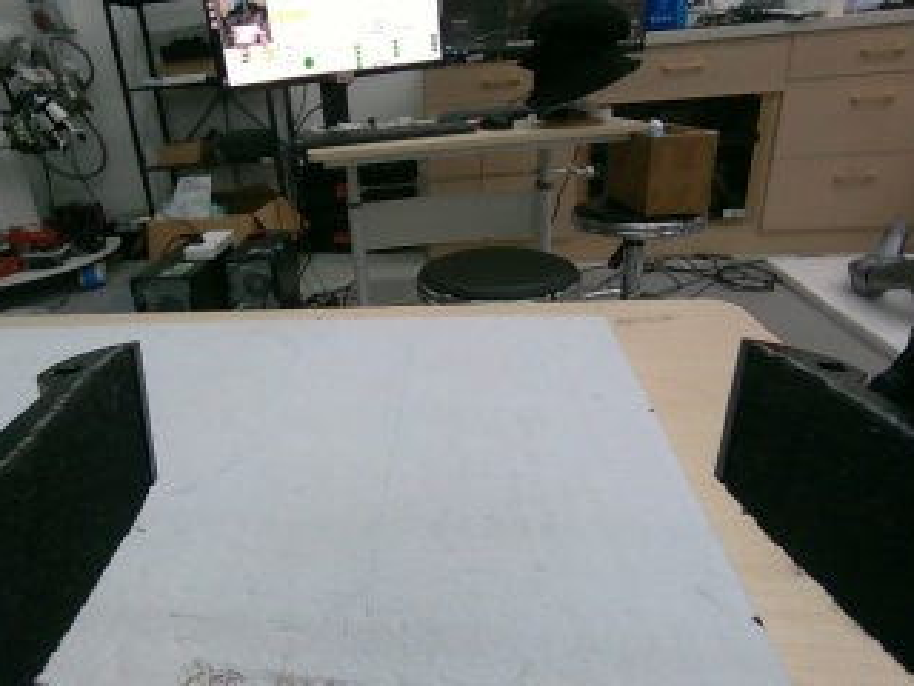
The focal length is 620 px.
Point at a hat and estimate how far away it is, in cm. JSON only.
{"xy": [575, 64], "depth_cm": 146.6}
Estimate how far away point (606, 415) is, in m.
0.303
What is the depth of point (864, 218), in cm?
241.2
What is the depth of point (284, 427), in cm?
32.0
